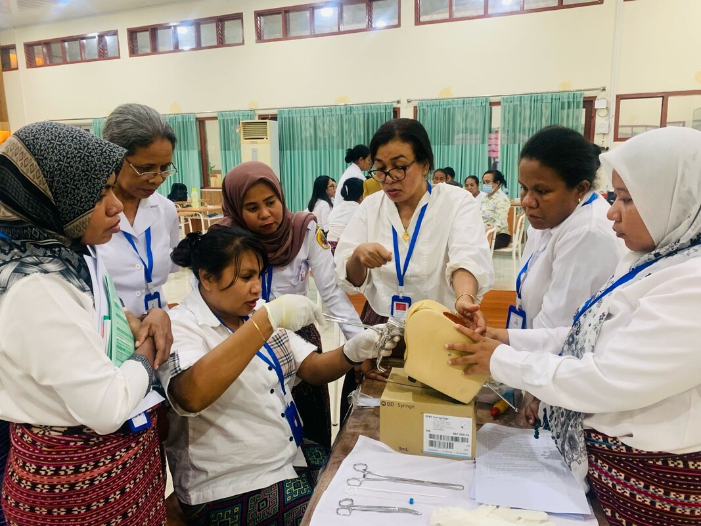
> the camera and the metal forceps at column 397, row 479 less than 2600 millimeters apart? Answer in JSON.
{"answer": true}
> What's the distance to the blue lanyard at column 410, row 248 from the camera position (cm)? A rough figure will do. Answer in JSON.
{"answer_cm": 207}
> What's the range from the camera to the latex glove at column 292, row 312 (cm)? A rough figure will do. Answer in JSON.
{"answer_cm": 157}
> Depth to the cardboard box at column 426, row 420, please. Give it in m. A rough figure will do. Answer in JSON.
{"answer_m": 1.44}
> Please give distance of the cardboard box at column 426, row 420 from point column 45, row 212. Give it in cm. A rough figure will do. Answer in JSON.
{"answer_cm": 96}
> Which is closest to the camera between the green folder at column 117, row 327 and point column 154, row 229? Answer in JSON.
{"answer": "green folder at column 117, row 327"}
